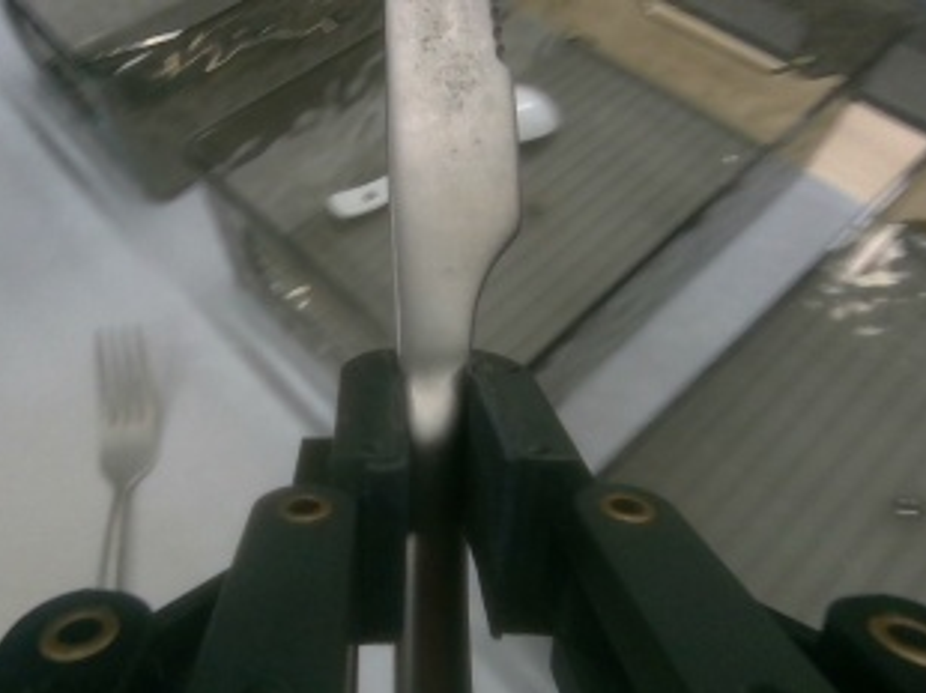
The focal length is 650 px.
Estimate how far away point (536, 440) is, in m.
0.072
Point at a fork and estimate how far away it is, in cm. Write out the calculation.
Pixel: (129, 392)
Opposite edges: (101, 458), (158, 458)
Span in the image = 158 − 101 = 57 px
Real span ≈ 2.3 cm
Distance from the camera = focal length × real span ÷ span in the image = 650 × 2.3 ÷ 57 = 26.2 cm
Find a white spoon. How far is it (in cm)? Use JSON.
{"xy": [539, 117], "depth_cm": 32.5}
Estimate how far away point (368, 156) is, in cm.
32.2
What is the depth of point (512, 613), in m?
0.075
